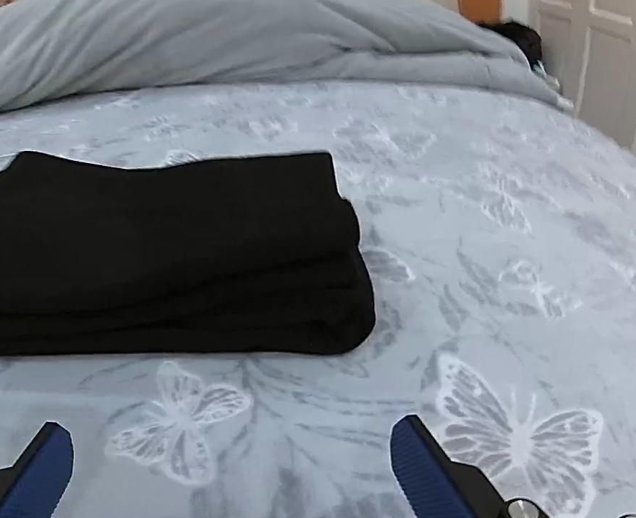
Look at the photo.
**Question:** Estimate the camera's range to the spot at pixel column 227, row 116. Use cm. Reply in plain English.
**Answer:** I'd say 62.1 cm.

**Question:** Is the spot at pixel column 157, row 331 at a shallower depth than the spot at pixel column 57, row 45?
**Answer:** Yes.

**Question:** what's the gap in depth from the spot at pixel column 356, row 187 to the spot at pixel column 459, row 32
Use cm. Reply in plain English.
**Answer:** Estimated 58.2 cm.

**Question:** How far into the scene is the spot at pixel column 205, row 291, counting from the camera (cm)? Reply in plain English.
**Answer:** Somewhere near 20.9 cm.

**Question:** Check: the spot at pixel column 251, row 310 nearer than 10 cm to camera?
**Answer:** No.

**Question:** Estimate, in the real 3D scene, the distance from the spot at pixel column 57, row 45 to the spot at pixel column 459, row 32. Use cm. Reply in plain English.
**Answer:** My estimate is 94.1 cm.

